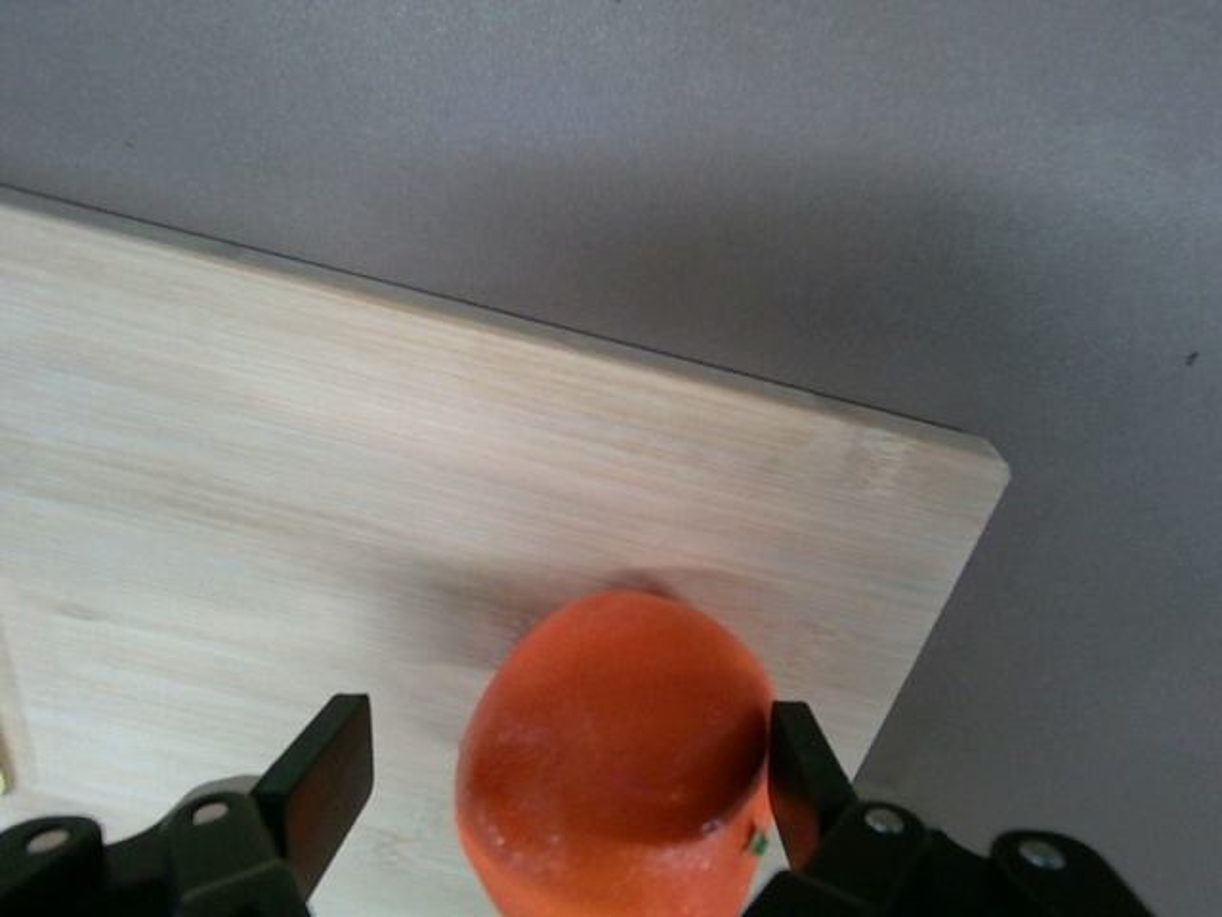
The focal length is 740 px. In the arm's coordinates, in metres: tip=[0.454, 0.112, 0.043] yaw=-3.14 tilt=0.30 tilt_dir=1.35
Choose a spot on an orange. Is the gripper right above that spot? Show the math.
Orange: at (617, 755)
Spot straight below the gripper: (570, 746)
Gap right in the image ≈ 0.013 m
Gap up in the image ≈ 0.019 m
Image right, in the arm's axes = (cos(yaw), sin(yaw)) = (cos(-3.14), sin(-3.14)) = (-1.000, -0.002)
Image up, in the arm's axes = (-sin(yaw), cos(yaw)) = (0.002, -1.000)
Move = gap right × image right + gap up × image up = 0.013 × (-1.000, -0.002) + 0.019 × (0.002, -1.000) = (-0.013, -0.019) m
Goal = tip + move = (0.454, 0.112) + (-0.013, -0.019) = (0.441, 0.093) m
Distance to move = √((-0.013)² + (-0.019)²) = 0.023 m
Lined up (within 0.02 m)? 0.023 ≥ 0.02, so no
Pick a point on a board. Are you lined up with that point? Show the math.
Board: at (382, 478)
Spot straight below the gripper: (570, 746)
Gap right in the image ≈ -0.047 m
Gap up in the image ≈ 0.050 m
Image right, in the arm's axes = (cos(yaw), sin(yaw)) = (cos(-3.14), sin(-3.14)) = (-1.000, -0.002)
Image up, in the arm's axes = (-sin(yaw), cos(yaw)) = (0.002, -1.000)
Move = gap right × image right + gap up × image up = -0.047 × (-1.000, -0.002) + 0.050 × (0.002, -1.000) = (0.047, -0.050) m
Goal = tip + move = (0.454, 0.112) + (0.047, -0.050) = (0.501, 0.062) m
Distance to move = √(0.047² + (-0.050)²) = 0.069 m
Lined up (within 0.02 m)? 0.069 ≥ 0.02, so no
